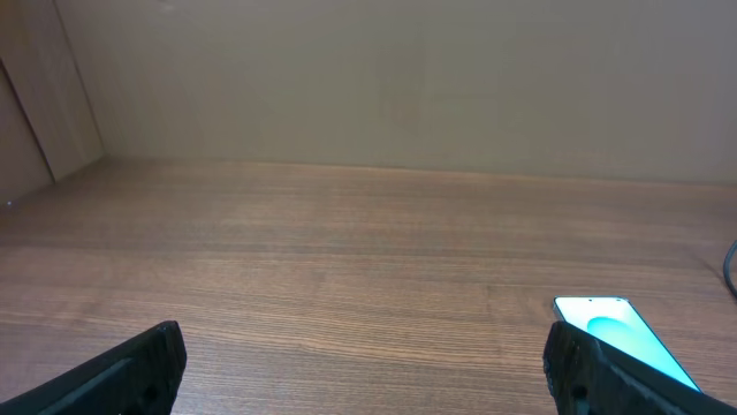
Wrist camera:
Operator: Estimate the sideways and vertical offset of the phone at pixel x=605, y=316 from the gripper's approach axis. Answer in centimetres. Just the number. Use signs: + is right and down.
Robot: (+20.8, +15.7)
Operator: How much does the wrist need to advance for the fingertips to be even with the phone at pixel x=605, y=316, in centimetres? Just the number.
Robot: 18.1
